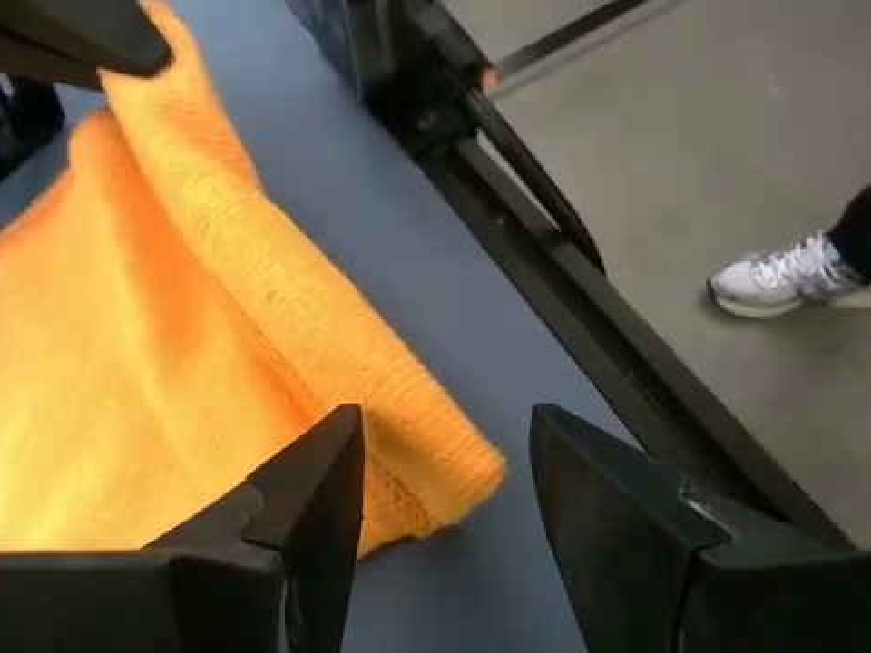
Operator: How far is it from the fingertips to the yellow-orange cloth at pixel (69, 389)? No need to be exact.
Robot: ~12 centimeters.
